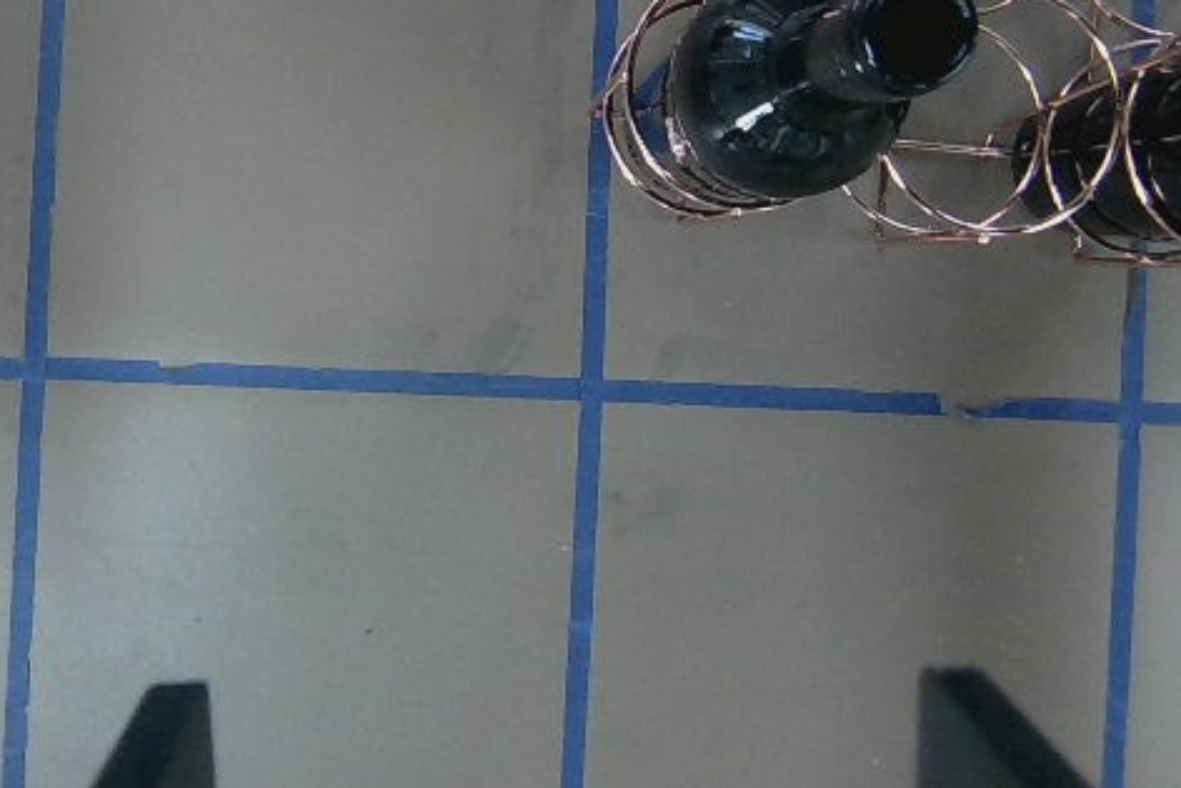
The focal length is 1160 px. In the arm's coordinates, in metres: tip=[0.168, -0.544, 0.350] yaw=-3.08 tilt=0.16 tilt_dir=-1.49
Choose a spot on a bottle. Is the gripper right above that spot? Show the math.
Bottle: pixel (796, 71)
Where the gripper would land: (505, 455)
Gap right in the image ≈ 0.075 m
Gap up in the image ≈ 0.121 m
Image right, in the arm's axes = (cos(yaw), sin(yaw)) = (cos(-3.08), sin(-3.08)) = (-0.998, -0.062)
Image up, in the arm's axes = (-sin(yaw), cos(yaw)) = (0.062, -0.998)
Move = gap right × image right + gap up × image up = 0.075 × (-0.998, -0.062) + 0.121 × (0.062, -0.998) = (-0.067, -0.125) m
Target = tip + move = (0.168, -0.544) + (-0.067, -0.125) = (0.101, -0.669) m
Distance to move = √((-0.067)² + (-0.125)²) = 0.142 m
Lined up (within 0.02 m)? 0.142 ≥ 0.02, so no
